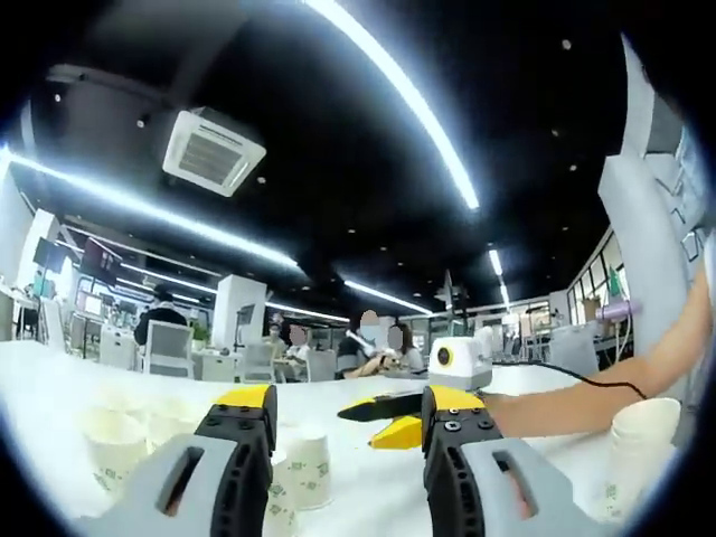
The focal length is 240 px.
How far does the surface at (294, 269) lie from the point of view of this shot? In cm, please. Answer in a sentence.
The distance from the camera to the surface at (294, 269) is 460cm.

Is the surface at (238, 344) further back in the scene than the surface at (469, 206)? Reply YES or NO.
YES

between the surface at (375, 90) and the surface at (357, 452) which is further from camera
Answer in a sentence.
In terms of distance to the camera, between the surface at (375, 90) and the surface at (357, 452) the larger belongs to the surface at (375, 90).

